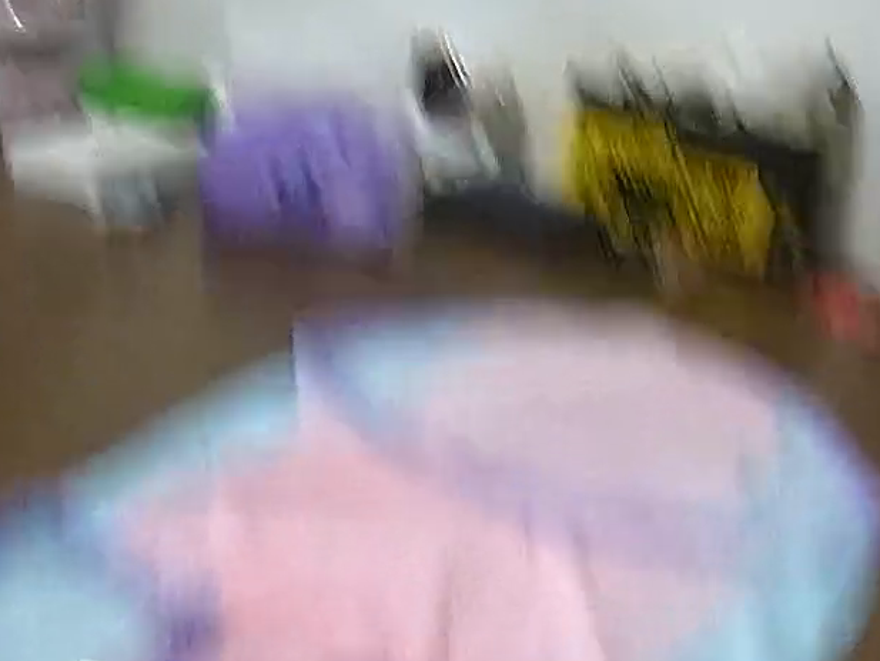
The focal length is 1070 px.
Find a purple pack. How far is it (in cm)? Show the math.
Location: (298, 169)
Edges: (200, 174), (412, 174)
Size in the image = 412 - 200 = 212 px
True size ≈ 14.7 cm
Depth = focal length * true size / size in the image = 1070 * 14.7 / 212 = 74.2 cm
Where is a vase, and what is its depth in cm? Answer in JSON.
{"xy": [20, 0], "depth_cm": 97.8}
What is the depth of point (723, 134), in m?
0.690
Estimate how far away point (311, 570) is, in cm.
40.5
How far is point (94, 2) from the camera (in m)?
1.113
